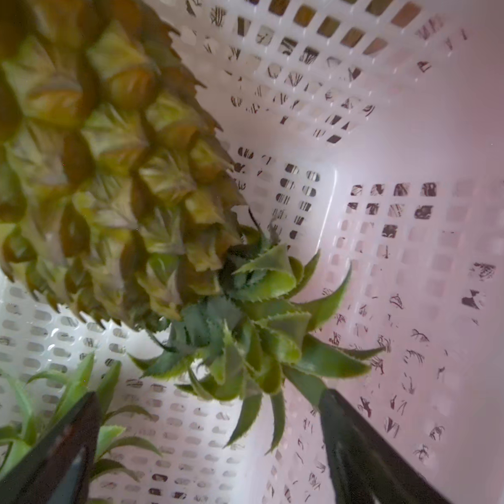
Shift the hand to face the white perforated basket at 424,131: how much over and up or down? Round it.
Jog 4 inches to the right and 3 inches up.
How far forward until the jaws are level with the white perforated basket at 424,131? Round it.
Still 3 inches.
